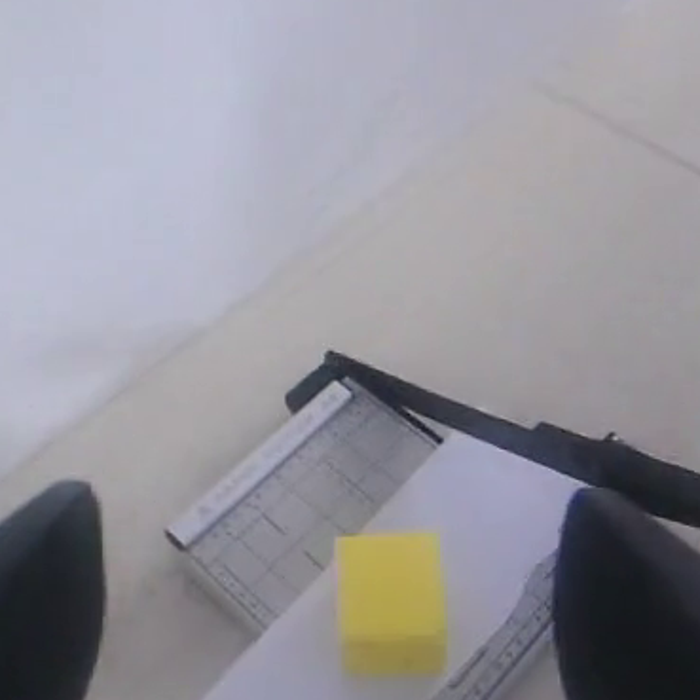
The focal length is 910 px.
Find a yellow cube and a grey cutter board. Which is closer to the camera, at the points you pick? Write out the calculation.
Yellow cube: pixel (389, 571), depth ≈ 52.3 cm
Grey cutter board: pixel (258, 534), depth ≈ 60.9 cm
Compare the depths: 52.3 < 60.9
Answer: yellow cube
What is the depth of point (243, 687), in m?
0.55
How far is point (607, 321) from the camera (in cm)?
73.5
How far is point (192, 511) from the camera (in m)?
0.61
